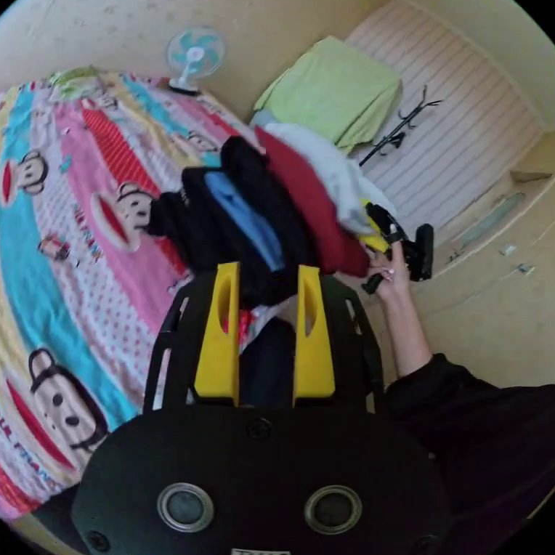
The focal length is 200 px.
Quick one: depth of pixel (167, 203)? 38.5 centimeters
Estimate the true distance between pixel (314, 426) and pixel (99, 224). 47.2 centimeters
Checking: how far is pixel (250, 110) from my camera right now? 149.0 centimeters
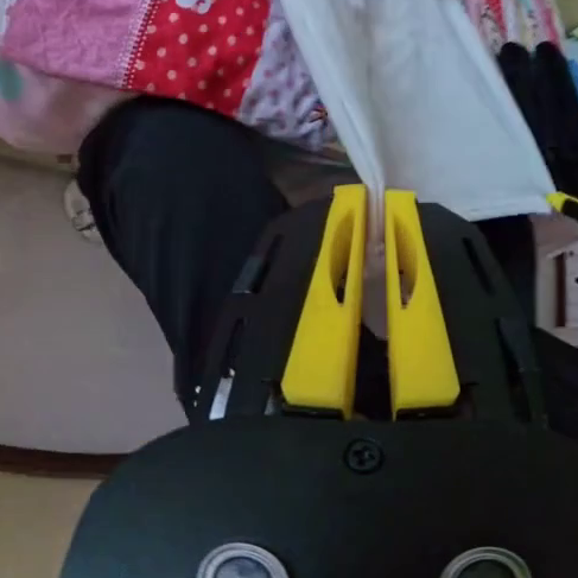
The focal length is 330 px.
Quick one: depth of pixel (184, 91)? 24.6 centimeters
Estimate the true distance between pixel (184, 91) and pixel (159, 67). 3.0 centimeters
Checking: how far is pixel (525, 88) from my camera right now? 48.6 centimeters
